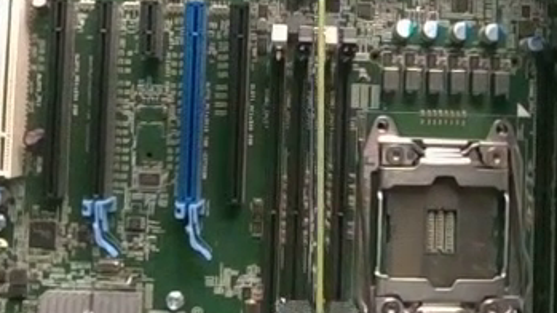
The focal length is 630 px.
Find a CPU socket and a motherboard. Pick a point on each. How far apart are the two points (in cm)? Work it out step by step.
CPU socket: pixel (439, 217), depth ≈ 29.2 cm
Motherboard: pixel (216, 123), depth ≈ 29.4 cm
Difference across the image ≈ 11.3 cm
Depth difference = 29.4 - 29.2 = 0.2 cm
Straight-line distance = √(difference across the image² + depth difference²) = √(11.3² + 0.2²) = 11.3 cm
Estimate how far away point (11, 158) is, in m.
0.278
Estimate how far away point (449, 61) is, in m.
0.298
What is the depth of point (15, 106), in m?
0.280
